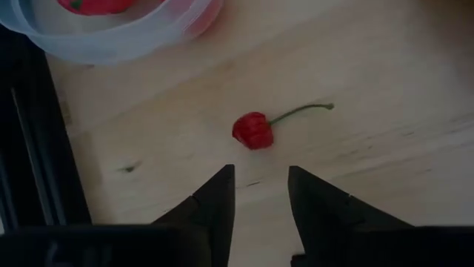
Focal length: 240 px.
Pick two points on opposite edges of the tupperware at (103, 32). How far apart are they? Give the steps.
Real size ~ 11.9 cm
Edge pixels: (18, 32), (203, 32)
Size in the image = 203 - 18 = 185 px
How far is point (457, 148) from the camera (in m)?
0.119
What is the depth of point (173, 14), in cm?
13.0
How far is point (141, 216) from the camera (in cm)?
18.4
